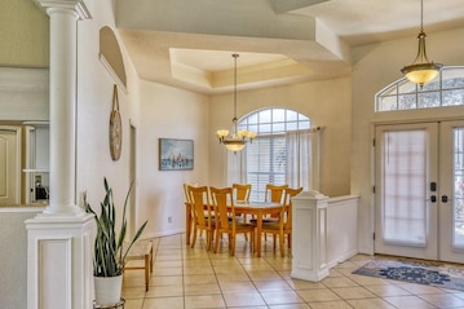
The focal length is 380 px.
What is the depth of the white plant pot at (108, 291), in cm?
284.8
